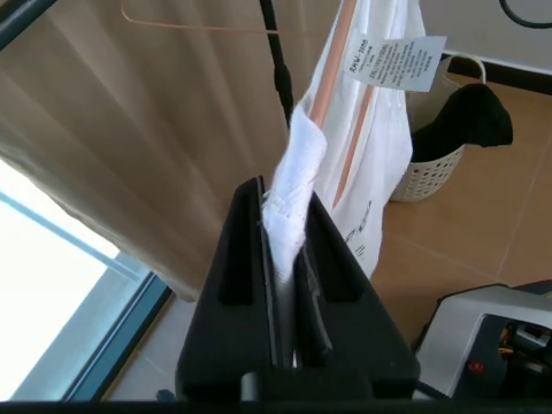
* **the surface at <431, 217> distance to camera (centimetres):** 136.1
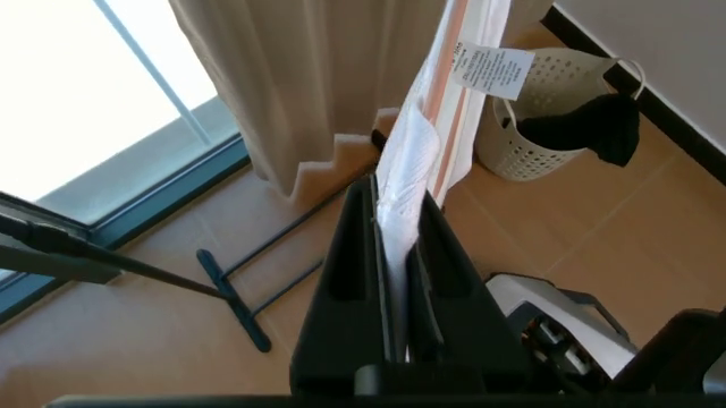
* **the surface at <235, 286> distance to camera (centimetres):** 119.0
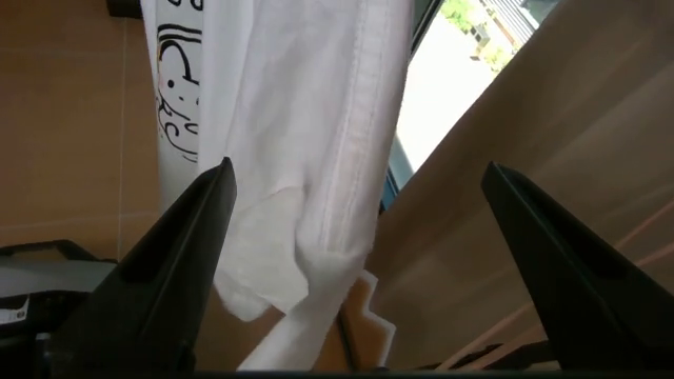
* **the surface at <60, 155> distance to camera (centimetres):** 110.8
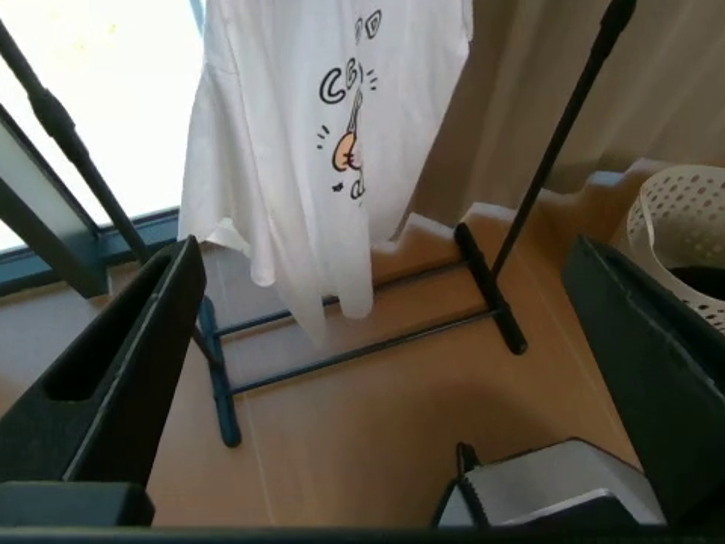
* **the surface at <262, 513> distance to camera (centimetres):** 103.6
